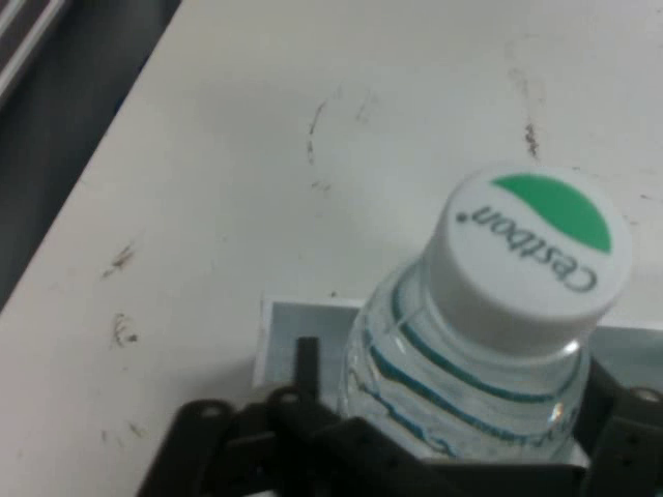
Taking 60 centimetres as the threshold, is the surface at (449, 98) beyond it from the camera? Yes or no? Answer: No.
camera to the surface at (374, 146) longer than camera to the surface at (85, 426)? Yes or no? Answer: Yes.
Distance, the surface at (374, 146) to the surface at (556, 47) (centimeters)? Round it. Number only. Answer: 13
Is the surface at (94, 399) nearer the camera than the surface at (581, 137), or is it the reverse? Answer: surface at (94, 399)
What's the distance to the surface at (556, 47) from the camera position (centimeters)? Round it. Number only. Answer: 38
Does the gap between the lens and the surface at (603, 46) exceed 17 centimetres? Yes or no? Answer: Yes.
Please estimate how far the surface at (603, 46) lies from the surface at (94, 399). Give it in centimeters. Round it. Number only. Answer: 34
